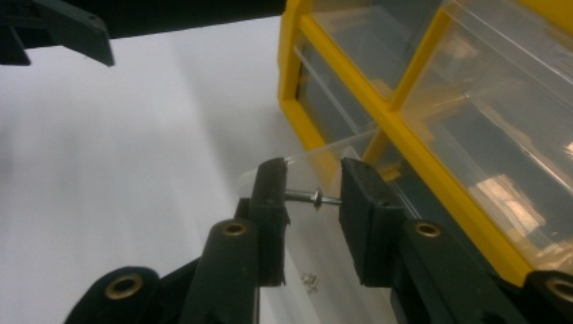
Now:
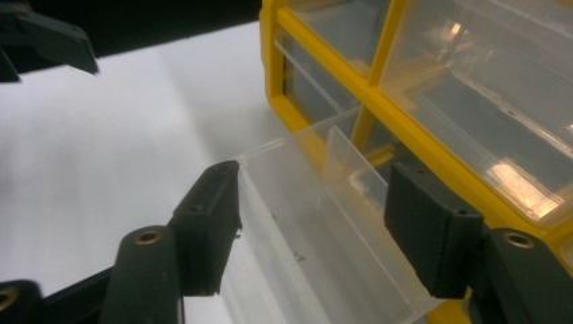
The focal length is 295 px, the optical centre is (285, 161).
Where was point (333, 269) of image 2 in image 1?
[331, 283]
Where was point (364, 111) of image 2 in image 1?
[380, 133]
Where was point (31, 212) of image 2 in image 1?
[31, 198]
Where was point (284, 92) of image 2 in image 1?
[296, 96]
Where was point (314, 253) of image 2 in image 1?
[313, 265]
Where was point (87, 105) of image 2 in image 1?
[93, 90]
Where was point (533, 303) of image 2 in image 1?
on the gripper
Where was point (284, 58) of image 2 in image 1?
[301, 64]
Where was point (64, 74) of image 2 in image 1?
[71, 54]
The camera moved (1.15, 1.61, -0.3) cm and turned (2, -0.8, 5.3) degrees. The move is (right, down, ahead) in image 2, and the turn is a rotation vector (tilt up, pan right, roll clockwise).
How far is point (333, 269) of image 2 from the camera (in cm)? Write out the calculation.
Match in image 1: (331, 283)
Lens distortion: small
Without the rotation = (331, 283) rotated by (-2, 0.8, -5.3) degrees = (348, 290)
Shift in y = 290 - 269 = 21 px
Pixels from centre = 290 - 161 = 129 px
Depth = (focal length × move down - pixels from centre × move ahead) / shift = (295 × 1.61 - 129 × (-0.3)) / 21 = (474.95 - (-38.7)) / 21 = 513.65 / 21 = 24.5 cm
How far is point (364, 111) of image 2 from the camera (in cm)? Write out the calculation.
Match in image 1: (380, 133)
Lens distortion: small
Without the rotation = (380, 133) rotated by (-2, 0.8, -5.3) degrees = (382, 134)
Shift in y = 134 - 111 = 23 px
Pixels from centre = 134 - 161 = -27 px
Depth = (focal length × move down - pixels from centre × move ahead) / shift = (295 × 1.61 - (-27) × (-0.3)) / 23 = (474.95 - 8.1) / 23 = 466.85 / 23 = 20.3 cm
